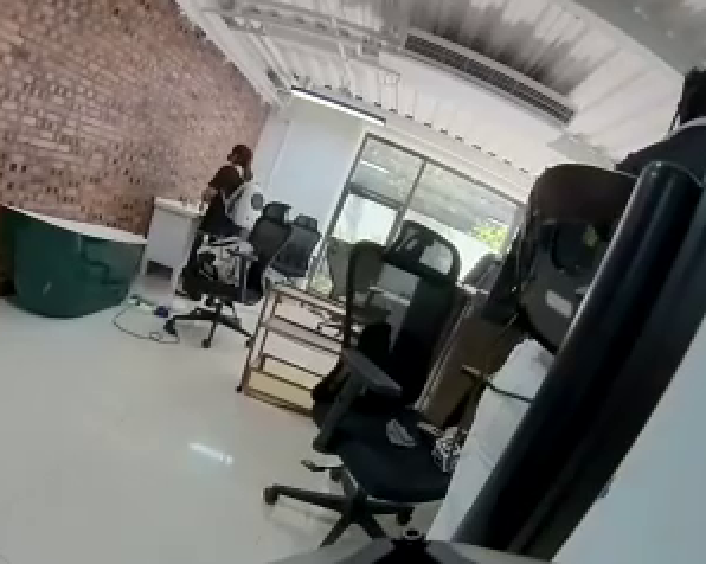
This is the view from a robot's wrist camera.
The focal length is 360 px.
How far is the spot at <349, 406> from me, looking through this camera? I need it in cm. No need to be exact. Answer in JSON. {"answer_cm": 94}
What is the direct line distance between the spot at <349, 406> and the spot at <266, 100>? I need it in cm. No need to be exact. Answer in JSON. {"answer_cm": 473}
For the spot at <157, 359> and the spot at <271, 74>, whose distance to the camera is larger? Answer in JSON. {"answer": "spot at <271, 74>"}
Tell me the distance from the camera to the spot at <266, 100>. I need it in cm. No need to be exact. Answer in JSON. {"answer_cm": 466}
Which of the spot at <188, 349> or the spot at <368, 186> is the shorter distance from the camera? Answer in JSON. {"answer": "spot at <188, 349>"}
Estimate depth: the spot at <235, 328>. I need it in cm. No need to be exact. Answer in JSON. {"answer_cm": 292}
